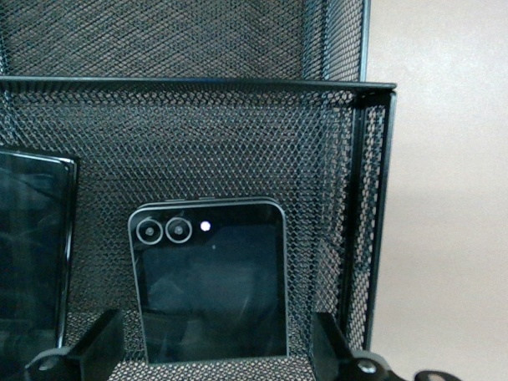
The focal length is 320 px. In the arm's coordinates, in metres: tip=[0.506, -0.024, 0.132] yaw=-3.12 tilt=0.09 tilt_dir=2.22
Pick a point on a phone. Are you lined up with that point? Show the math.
Phone: at (208, 255)
Going straight down, the gripper lands at: (221, 280)
Offset right in the image ≈ -0.008 m
Offset up in the image ≈ 0.018 m
Image right, in the arm's axes = (cos(yaw), sin(yaw)) = (cos(-3.12), sin(-3.12)) = (-1.000, -0.022)
Image up, in the arm's axes = (-sin(yaw), cos(yaw)) = (0.022, -1.000)
Move = offset right × image right + offset up × image up = -0.008 × (-1.000, -0.022) + 0.018 × (0.022, -1.000) = (0.008, -0.018) m
New position = tip + move = (0.506, -0.024) + (0.008, -0.018) = (0.514, -0.042) m
Distance to move = √(0.008² + (-0.018)²) = 0.01970 m
Lined up (within 0.02 m)? 0.01970 < 0.02, so yes
